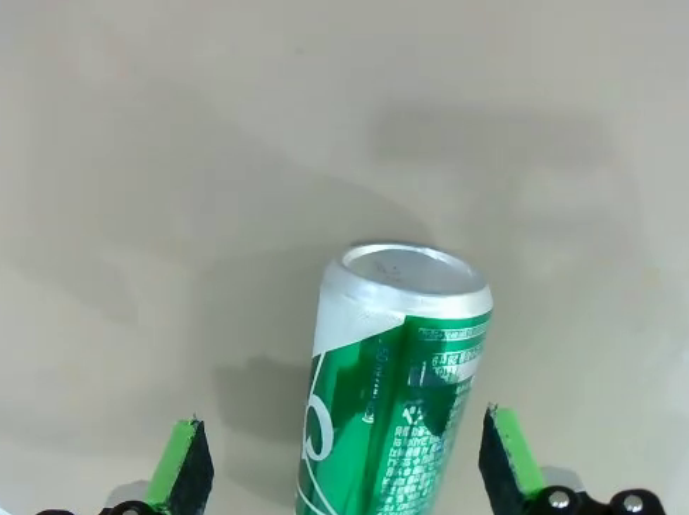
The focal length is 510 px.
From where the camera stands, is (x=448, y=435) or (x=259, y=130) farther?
(x=259, y=130)

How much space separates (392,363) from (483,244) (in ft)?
0.207

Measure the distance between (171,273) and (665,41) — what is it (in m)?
0.199

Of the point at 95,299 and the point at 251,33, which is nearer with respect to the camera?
the point at 251,33

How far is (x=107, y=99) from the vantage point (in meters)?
0.166

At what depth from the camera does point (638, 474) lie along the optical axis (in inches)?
7.84

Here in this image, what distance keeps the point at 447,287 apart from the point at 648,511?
7.8 cm

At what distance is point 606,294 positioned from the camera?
0.580ft

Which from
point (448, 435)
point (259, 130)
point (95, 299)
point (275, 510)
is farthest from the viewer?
point (275, 510)

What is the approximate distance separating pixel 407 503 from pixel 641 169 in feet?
0.453

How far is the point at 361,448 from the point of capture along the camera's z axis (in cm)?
14.0

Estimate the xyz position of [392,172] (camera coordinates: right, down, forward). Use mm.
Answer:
(16, -28, 169)

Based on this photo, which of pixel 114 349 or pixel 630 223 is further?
pixel 114 349

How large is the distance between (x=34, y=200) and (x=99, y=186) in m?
0.032

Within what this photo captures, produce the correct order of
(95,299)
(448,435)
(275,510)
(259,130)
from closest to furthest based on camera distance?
(448,435) < (259,130) < (95,299) < (275,510)

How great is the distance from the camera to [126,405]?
0.660 feet

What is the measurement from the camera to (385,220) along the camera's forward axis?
174 mm

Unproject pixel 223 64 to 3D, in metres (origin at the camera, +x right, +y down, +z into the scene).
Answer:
(-0.040, -0.064, 0.162)

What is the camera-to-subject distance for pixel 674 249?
0.559 feet

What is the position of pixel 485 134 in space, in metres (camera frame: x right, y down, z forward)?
(0.046, -0.040, 0.164)

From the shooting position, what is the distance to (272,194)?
17.3 cm

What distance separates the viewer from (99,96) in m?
0.166

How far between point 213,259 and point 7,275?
0.096 meters
